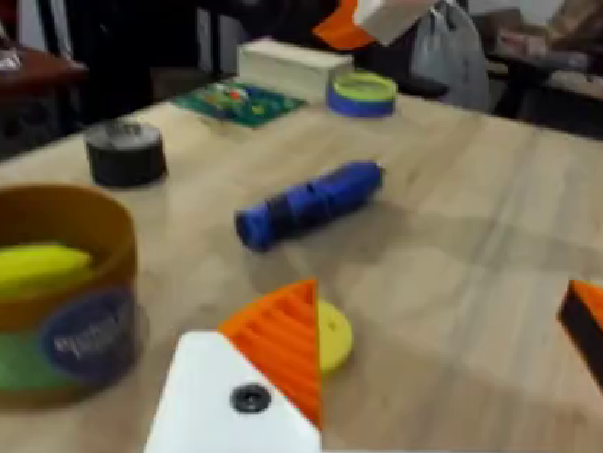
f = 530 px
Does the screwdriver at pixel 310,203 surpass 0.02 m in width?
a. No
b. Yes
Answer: b
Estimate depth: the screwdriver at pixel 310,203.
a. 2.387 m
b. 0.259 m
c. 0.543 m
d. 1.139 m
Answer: c
